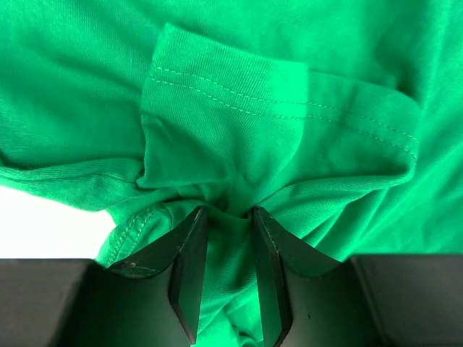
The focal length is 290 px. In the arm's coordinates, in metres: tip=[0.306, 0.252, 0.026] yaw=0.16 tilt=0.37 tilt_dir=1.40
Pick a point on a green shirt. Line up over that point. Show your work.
Green shirt: pixel (311, 111)
Going straight down, the gripper lands at: (228, 207)
Error right in the picture ≈ 0.045 m
Error up in the picture ≈ 0.046 m
Picture right, in the arm's axes = (cos(yaw), sin(yaw)) = (cos(0.16), sin(0.16)) = (0.987, 0.159)
Picture up, in the arm's axes = (-sin(yaw), cos(yaw)) = (-0.159, 0.987)
Move = error right × picture right + error up × picture up = 0.045 × (0.987, 0.159) + 0.046 × (-0.159, 0.987) = (0.037, 0.053) m
New position = tip + move = (0.306, 0.252) + (0.037, 0.053) = (0.343, 0.305) m
Distance to move = √(0.037² + 0.053²) = 0.065 m
Lined up before the move (within 0.02 m)? 0.065 ≥ 0.02, so no
